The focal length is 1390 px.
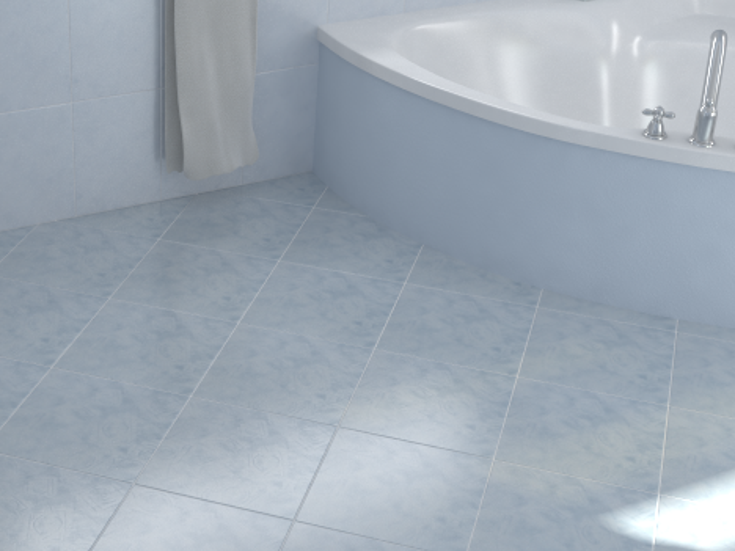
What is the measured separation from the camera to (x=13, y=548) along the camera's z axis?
2.54m

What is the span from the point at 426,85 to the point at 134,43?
77cm

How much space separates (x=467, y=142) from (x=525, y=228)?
0.26 meters

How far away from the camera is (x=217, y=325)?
3.29 meters

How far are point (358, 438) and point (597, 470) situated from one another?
19.4 inches

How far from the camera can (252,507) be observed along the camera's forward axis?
2707mm

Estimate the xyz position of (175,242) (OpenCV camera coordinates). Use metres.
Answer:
(-0.51, -0.09, 3.65)

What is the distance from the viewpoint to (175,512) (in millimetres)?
2675

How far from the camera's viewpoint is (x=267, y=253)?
363 cm

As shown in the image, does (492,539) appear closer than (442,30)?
Yes

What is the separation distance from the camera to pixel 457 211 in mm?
3620

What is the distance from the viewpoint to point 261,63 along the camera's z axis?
3.83 metres

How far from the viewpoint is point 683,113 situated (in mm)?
4227

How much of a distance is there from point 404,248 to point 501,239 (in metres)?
0.28

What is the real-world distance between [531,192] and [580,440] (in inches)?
28.8

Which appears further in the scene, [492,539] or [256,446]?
[256,446]

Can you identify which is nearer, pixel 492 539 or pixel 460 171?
pixel 492 539

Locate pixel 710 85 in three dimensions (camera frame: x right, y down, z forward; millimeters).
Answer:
(786, -438, 3295)

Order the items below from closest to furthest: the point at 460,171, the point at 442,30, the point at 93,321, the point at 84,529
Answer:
1. the point at 84,529
2. the point at 93,321
3. the point at 460,171
4. the point at 442,30

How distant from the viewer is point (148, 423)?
9.60 feet

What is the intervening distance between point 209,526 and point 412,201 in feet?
4.37

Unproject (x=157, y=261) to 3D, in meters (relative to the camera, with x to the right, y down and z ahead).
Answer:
(-0.54, -0.04, 3.55)

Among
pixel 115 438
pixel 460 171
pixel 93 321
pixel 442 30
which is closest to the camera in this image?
pixel 115 438
